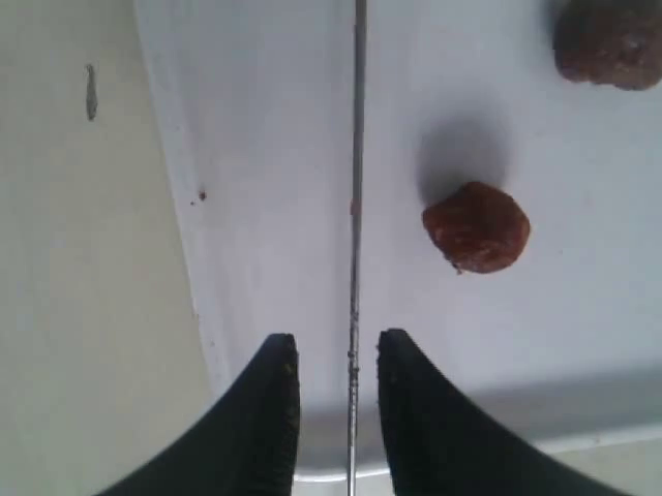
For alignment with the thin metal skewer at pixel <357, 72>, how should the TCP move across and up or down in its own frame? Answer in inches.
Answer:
Right: 0.2 in, up: 2.6 in
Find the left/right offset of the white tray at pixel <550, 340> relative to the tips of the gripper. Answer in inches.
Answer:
Right: 2.6 in
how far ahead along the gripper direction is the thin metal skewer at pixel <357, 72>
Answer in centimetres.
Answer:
Approx. 3.6 cm
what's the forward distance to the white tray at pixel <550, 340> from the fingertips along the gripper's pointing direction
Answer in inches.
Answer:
Approx. 1.4 in
